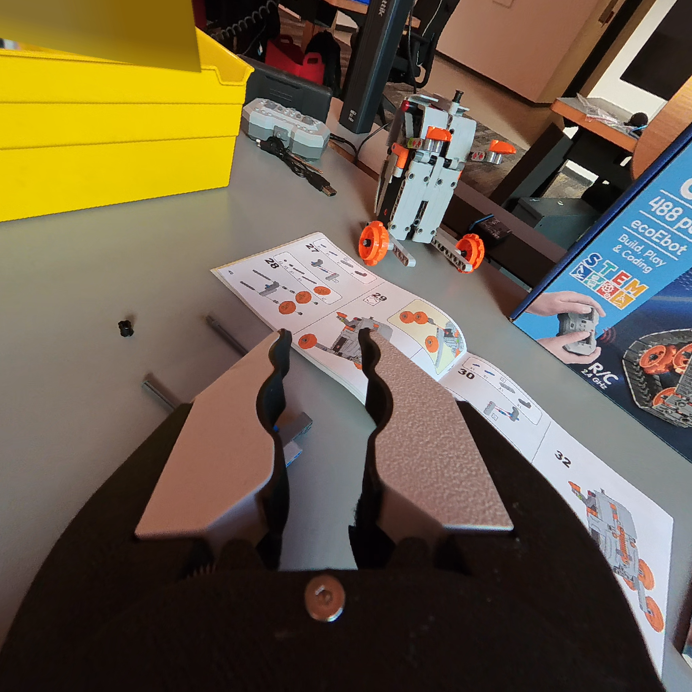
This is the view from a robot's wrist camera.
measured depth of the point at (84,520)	6.1 centimeters
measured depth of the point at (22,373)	17.4 centimeters
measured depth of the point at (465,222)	47.7 centimeters
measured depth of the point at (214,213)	31.7 centimeters
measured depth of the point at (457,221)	47.0 centimeters
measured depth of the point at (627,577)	20.9 centimeters
